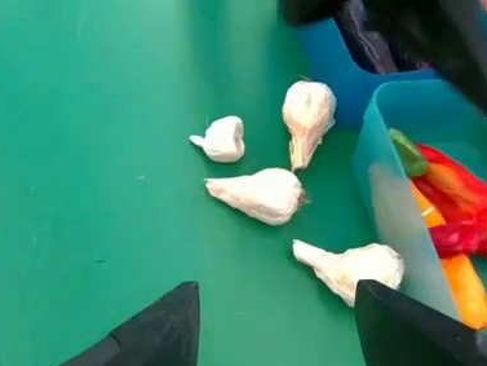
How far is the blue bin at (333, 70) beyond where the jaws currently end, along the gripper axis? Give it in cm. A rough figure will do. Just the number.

24

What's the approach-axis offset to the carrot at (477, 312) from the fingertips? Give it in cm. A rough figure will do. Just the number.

12

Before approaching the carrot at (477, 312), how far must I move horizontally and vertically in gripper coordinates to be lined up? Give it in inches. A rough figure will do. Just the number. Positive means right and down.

[+5, +3]

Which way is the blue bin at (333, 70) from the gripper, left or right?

right

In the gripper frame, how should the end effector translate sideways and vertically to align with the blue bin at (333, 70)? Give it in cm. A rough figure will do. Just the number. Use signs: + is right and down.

[+6, -6]

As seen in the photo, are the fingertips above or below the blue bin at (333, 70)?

below

